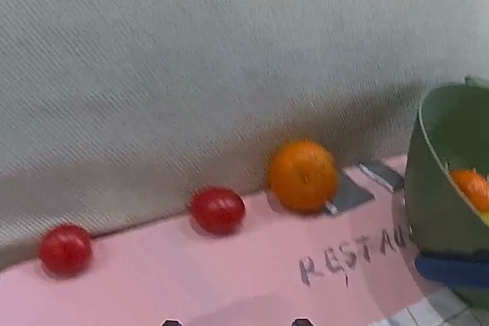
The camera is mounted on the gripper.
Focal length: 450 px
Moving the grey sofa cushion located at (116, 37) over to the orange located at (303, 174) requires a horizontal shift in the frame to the right.
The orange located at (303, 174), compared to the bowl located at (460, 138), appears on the left side in the image.
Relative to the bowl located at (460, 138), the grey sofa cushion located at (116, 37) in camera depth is closer.
